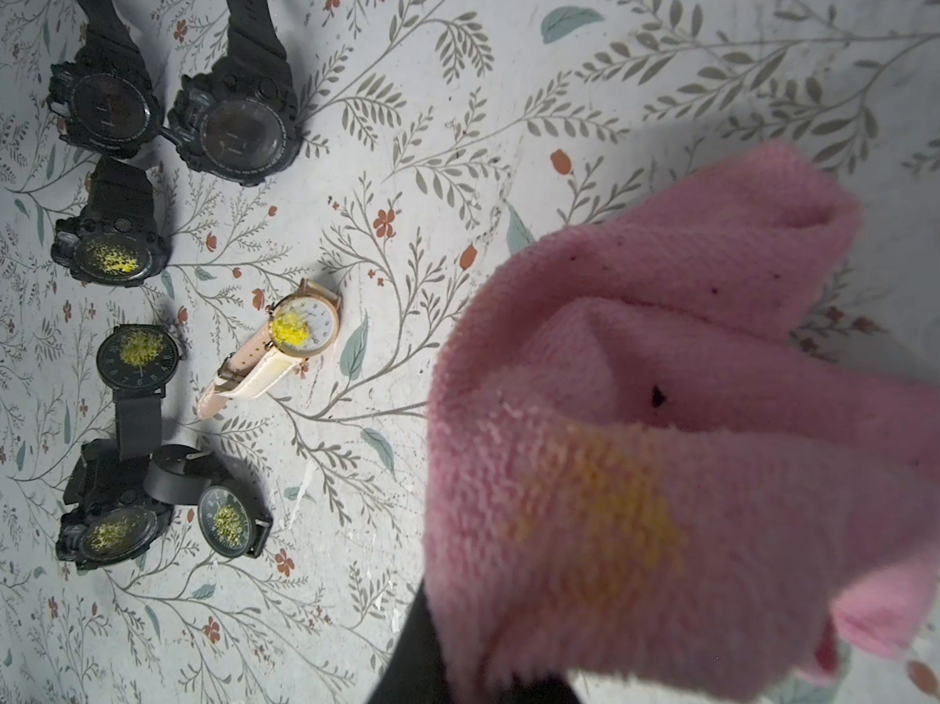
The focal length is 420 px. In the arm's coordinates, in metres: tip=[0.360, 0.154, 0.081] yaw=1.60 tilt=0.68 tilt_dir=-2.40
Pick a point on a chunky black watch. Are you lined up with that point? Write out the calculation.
Chunky black watch: pixel (110, 245)
Going straight down, the gripper lands at: (569, 470)
Offset right in the picture ≈ -0.279 m
Offset up in the picture ≈ 0.097 m
Picture right, in the arm's axes = (cos(yaw), sin(yaw)) = (cos(1.60), sin(1.60)) = (-0.029, 1.000)
Picture up, in the arm's axes = (-sin(yaw), cos(yaw)) = (-1.000, -0.029)
Move = offset right * picture right + offset up * picture up = -0.279 * (-0.029, 1.000) + 0.097 * (-1.000, -0.029) = (-0.089, -0.282) m
Goal = tip + move = (0.360, 0.154) + (-0.089, -0.282) = (0.271, -0.128) m
Distance to move = sqrt((-0.089)^2 + (-0.282)^2) = 0.296 m
Lined up (within 0.02 m)? 0.296 >= 0.02, so no
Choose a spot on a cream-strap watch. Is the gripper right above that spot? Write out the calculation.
Cream-strap watch: pixel (299, 332)
Going straight down, the gripper lands at: (569, 470)
Offset right in the picture ≈ -0.125 m
Offset up in the picture ≈ 0.048 m
Picture right, in the arm's axes = (cos(yaw), sin(yaw)) = (cos(1.60), sin(1.60)) = (-0.029, 1.000)
Picture up, in the arm's axes = (-sin(yaw), cos(yaw)) = (-1.000, -0.029)
Move = offset right * picture right + offset up * picture up = -0.125 * (-0.029, 1.000) + 0.048 * (-1.000, -0.029) = (-0.044, -0.126) m
Goal = tip + move = (0.360, 0.154) + (-0.044, -0.126) = (0.316, 0.028) m
Distance to move = sqrt((-0.044)^2 + (-0.126)^2) = 0.133 m
Lined up (within 0.02 m)? 0.133 >= 0.02, so no
